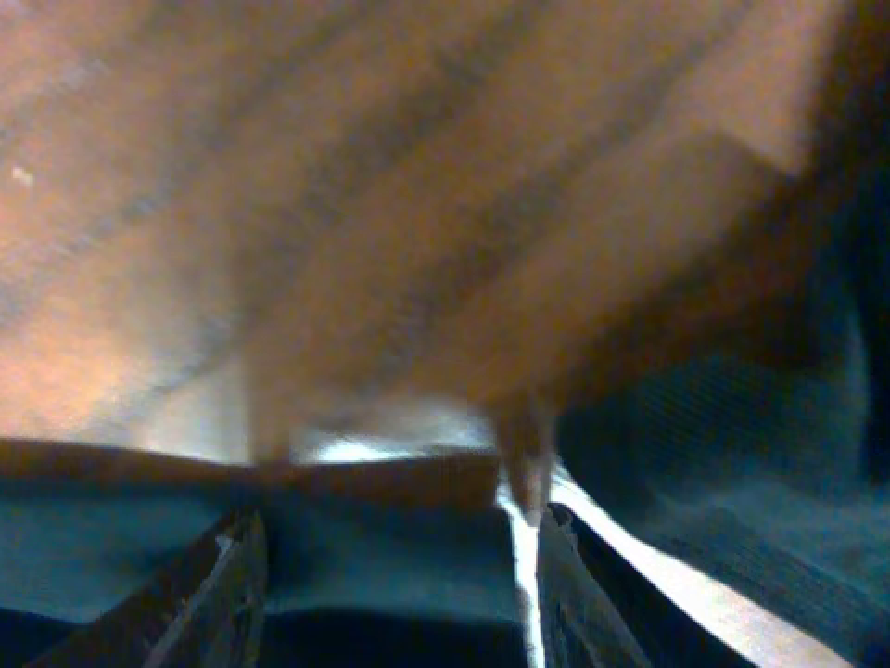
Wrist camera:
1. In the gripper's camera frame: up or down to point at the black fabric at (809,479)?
up
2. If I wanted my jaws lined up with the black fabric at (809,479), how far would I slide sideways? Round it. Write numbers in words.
right by five centimetres
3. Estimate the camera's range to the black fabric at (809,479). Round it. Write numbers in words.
seven centimetres
